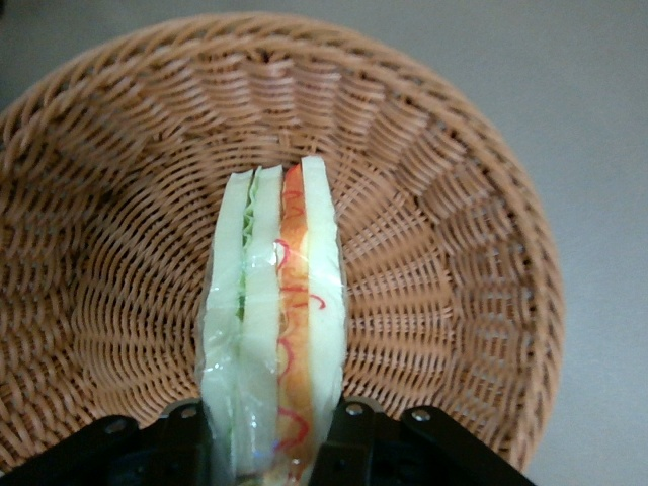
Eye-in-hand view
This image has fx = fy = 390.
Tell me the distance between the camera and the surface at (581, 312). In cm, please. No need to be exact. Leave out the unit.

24

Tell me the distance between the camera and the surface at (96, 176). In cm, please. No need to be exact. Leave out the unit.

20

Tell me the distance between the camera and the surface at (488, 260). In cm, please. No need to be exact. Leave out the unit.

20

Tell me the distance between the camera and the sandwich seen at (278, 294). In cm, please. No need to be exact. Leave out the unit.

14

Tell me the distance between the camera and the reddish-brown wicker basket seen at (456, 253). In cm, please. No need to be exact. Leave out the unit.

21

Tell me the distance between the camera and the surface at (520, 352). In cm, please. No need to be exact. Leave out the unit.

19

